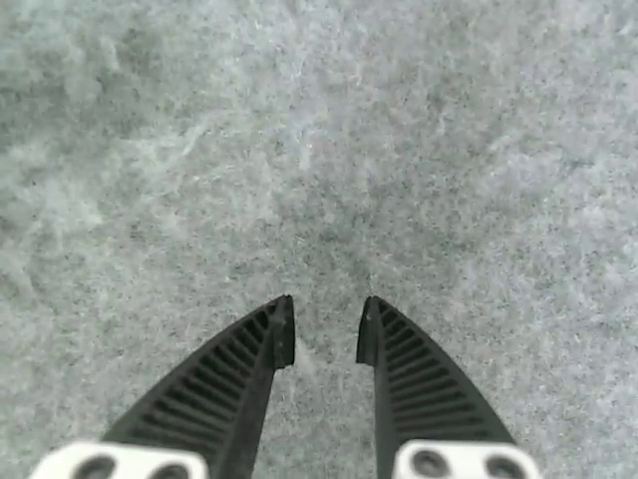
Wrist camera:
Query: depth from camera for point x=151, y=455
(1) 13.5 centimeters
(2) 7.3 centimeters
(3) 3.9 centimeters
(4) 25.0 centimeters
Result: (2) 7.3 centimeters
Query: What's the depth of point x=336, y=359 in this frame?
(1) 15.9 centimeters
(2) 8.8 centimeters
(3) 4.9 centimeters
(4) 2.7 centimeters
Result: (1) 15.9 centimeters
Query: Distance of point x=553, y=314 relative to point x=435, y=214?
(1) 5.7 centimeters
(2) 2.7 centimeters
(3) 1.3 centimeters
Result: (1) 5.7 centimeters
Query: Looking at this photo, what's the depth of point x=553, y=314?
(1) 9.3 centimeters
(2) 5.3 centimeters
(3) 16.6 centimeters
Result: (3) 16.6 centimeters
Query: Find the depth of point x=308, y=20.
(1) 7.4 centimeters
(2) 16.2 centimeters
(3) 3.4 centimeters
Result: (2) 16.2 centimeters
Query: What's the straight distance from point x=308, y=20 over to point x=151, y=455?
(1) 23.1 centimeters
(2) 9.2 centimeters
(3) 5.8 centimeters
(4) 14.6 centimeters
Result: (4) 14.6 centimeters
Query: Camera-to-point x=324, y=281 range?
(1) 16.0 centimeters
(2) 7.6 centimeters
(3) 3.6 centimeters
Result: (1) 16.0 centimeters
